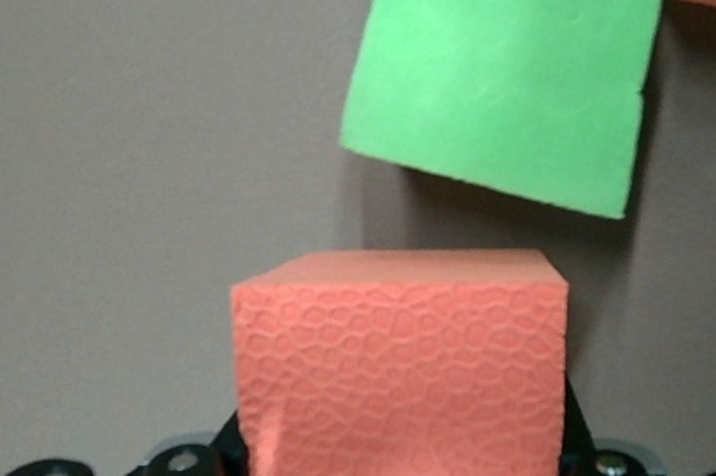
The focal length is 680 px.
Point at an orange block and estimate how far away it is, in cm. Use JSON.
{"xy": [401, 371], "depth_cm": 12.0}
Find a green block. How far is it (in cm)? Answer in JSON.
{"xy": [506, 51], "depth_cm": 13.4}
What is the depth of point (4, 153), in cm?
21.4
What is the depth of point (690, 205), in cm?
18.9
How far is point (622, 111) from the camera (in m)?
0.132
